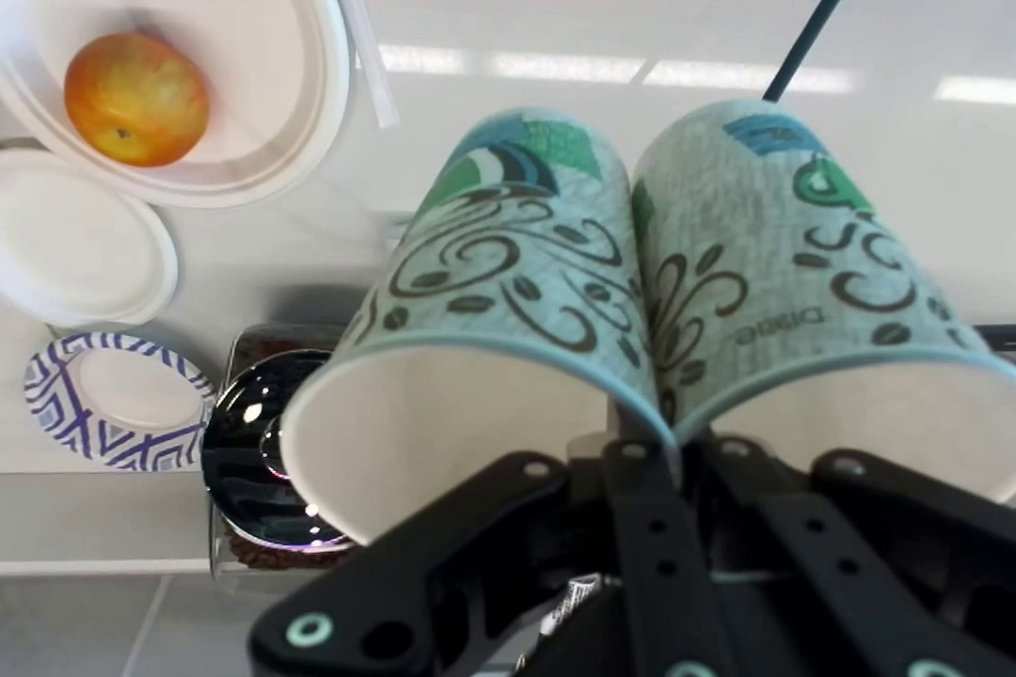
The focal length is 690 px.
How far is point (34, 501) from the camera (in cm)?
62.6
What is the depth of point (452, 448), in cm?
18.2
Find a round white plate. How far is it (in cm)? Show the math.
Location: (268, 48)
Edges: (7, 103), (345, 103)
Apparent span = 345 - 7 = 338 px
True span ≈ 21.3 cm
Depth = focal length × true span / apparent span = 690 × 21.3 / 338 = 43.5 cm
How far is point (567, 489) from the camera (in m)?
0.121
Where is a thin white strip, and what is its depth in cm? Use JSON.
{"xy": [164, 584], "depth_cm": 57.9}
